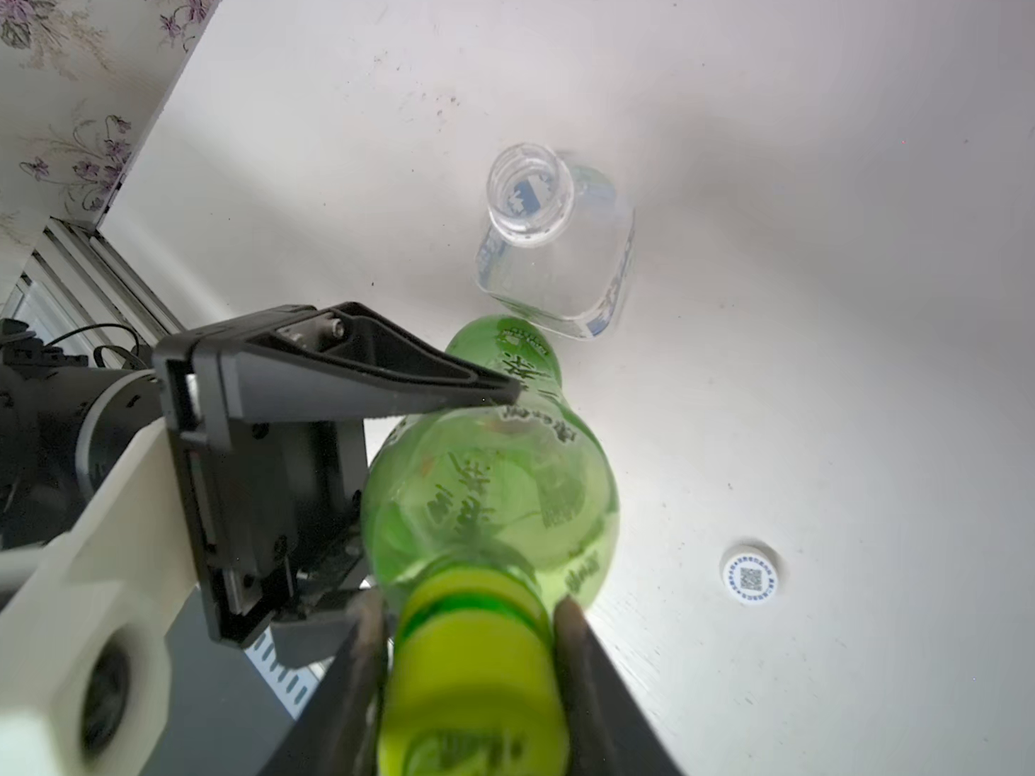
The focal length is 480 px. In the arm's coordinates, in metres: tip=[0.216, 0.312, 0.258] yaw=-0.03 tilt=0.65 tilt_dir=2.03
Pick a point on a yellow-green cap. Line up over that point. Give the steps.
Yellow-green cap: pixel (472, 717)
Spot straight below the gripper: (464, 628)
Gap right in the image ≈ 0.010 m
Gap up in the image ≈ -0.002 m
Image right, in the arm's axes = (cos(yaw), sin(yaw)) = (cos(-0.03), sin(-0.03)) = (1.000, -0.030)
Image up, in the arm's axes = (-sin(yaw), cos(yaw)) = (0.030, 1.000)
Move = gap right × image right + gap up × image up = 0.010 × (1.000, -0.030) + (-0.002) × (0.030, 1.000) = (0.010, -0.002) m
Target = tip + move = (0.216, 0.312) + (0.010, -0.002) = (0.226, 0.310) m
Distance to move = √(0.010² + (-0.002)²) = 0.010 m
Lined up already (within 0.02 m)? 0.010 < 0.02, so yes
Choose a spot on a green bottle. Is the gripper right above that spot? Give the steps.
Green bottle: pixel (490, 487)
Spot straight below the gripper: (464, 628)
Gap right in the image ≈ 0.000 m
Gap up in the image ≈ 0.023 m
Image right, in the arm's axes = (cos(yaw), sin(yaw)) = (cos(-0.03), sin(-0.03)) = (1.000, -0.030)
Image up, in the arm's axes = (-sin(yaw), cos(yaw)) = (0.030, 1.000)
Move = gap right × image right + gap up × image up = 0.000 × (1.000, -0.030) + 0.023 × (0.030, 1.000) = (0.001, 0.023) m
Target = tip + move = (0.216, 0.312) + (0.001, 0.023) = (0.217, 0.335) m
Distance to move = √(0.001² + 0.023²) = 0.023 m
Lined up (within 0.02 m)? 0.023 ≥ 0.02, so no
